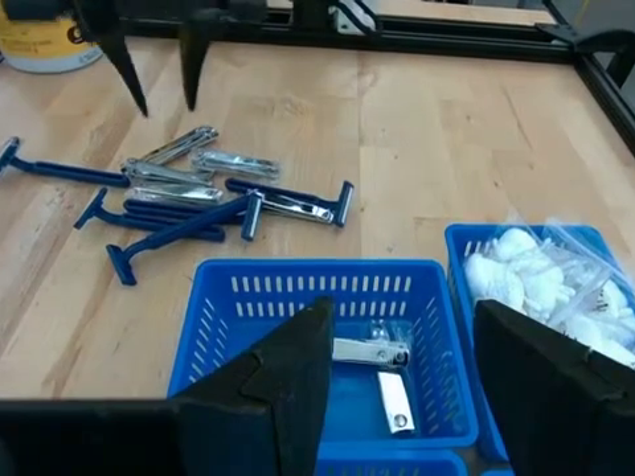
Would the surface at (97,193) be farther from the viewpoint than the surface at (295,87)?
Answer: Nope
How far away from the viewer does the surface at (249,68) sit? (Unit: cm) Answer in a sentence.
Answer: The surface at (249,68) appears at a camera distance of 53.8 centimetres.
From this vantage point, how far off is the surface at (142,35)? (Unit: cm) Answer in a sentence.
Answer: Seen from the camera, the surface at (142,35) lies at a depth of 58.5 centimetres.
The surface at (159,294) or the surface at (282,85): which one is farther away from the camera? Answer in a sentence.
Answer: Of the pair the surface at (159,294) and the surface at (282,85), the one farther out is the surface at (282,85).
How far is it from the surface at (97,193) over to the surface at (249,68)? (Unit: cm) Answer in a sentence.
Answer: Between the surface at (97,193) and the surface at (249,68), the distance is 25.0 centimetres.
